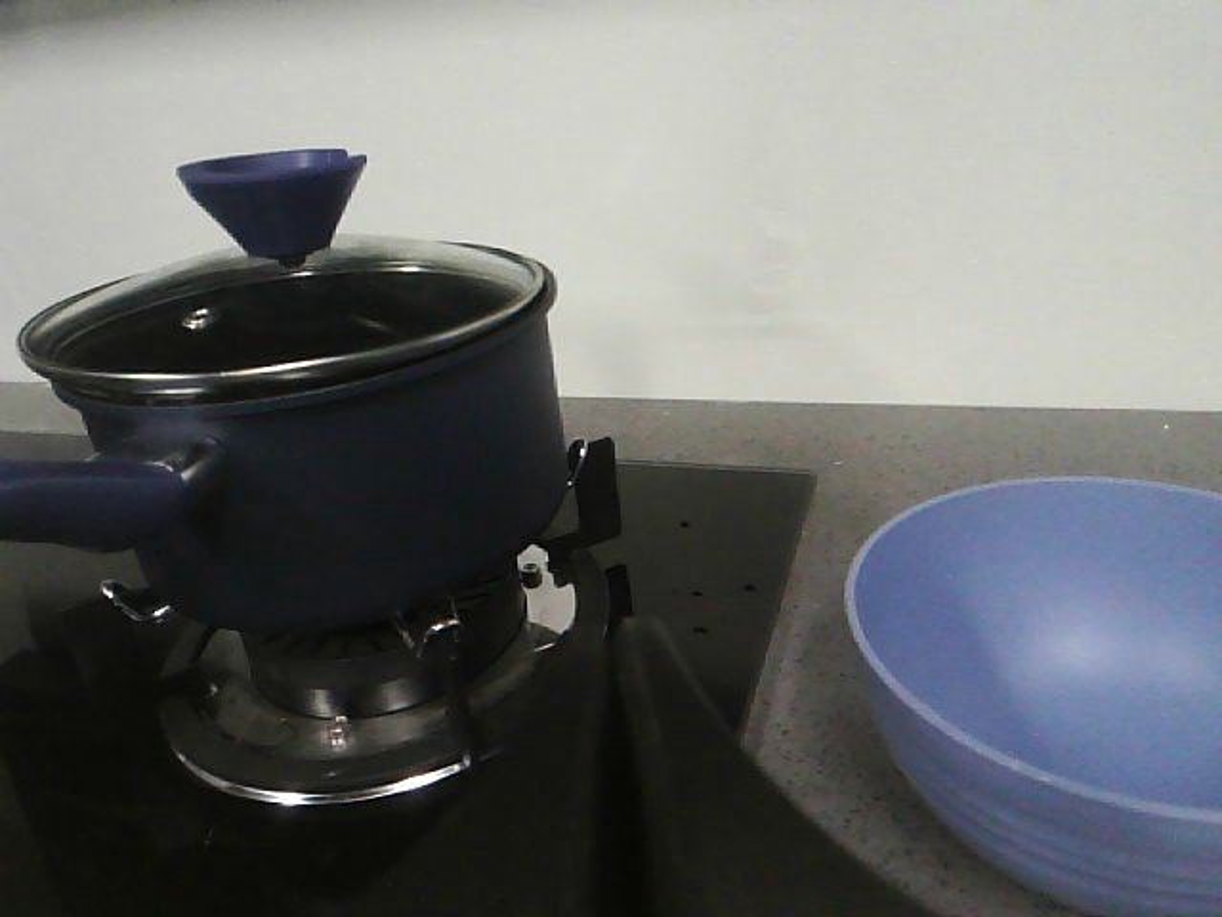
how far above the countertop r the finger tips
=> 15.8 centimetres
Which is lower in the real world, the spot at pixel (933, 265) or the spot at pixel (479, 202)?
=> The spot at pixel (933, 265)
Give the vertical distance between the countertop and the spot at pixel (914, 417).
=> 0.0 centimetres
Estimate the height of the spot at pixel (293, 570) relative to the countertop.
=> 9.1 centimetres
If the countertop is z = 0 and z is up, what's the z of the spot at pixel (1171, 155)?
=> 13.7 centimetres
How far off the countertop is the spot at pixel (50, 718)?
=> 0.0 centimetres
